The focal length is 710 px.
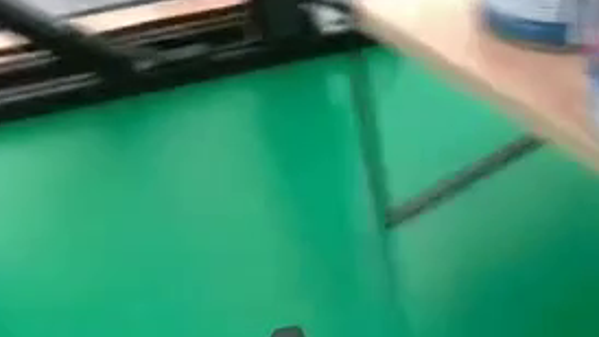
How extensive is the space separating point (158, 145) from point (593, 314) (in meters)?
0.348

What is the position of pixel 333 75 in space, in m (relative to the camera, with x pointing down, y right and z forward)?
(-0.076, 0.031, 0.601)

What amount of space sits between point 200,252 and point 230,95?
18.3 centimetres

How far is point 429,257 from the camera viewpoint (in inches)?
16.29

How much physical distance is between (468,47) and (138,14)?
48.8 centimetres

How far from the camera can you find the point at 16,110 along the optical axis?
24.61 inches

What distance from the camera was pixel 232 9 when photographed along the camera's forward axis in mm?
705

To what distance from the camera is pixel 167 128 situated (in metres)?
0.582

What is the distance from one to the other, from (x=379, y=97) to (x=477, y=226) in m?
0.168

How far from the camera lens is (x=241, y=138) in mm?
551

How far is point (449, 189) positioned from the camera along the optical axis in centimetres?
45.4

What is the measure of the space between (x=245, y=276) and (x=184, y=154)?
147 millimetres

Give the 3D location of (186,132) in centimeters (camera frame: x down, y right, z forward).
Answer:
(-2.6, -8.3, 57.2)

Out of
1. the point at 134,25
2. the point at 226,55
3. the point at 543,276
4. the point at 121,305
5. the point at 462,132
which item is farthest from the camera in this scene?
the point at 134,25

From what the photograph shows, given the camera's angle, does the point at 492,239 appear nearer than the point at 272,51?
Yes

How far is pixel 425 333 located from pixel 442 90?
0.779ft

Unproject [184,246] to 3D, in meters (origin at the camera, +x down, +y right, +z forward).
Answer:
(0.051, -0.071, 0.468)

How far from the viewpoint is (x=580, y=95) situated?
0.267 meters

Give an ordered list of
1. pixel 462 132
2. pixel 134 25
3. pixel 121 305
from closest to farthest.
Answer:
pixel 121 305 → pixel 462 132 → pixel 134 25

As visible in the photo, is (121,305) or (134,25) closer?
(121,305)

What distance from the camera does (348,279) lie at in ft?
1.362

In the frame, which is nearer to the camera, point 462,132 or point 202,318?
point 202,318

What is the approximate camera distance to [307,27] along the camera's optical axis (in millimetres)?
623
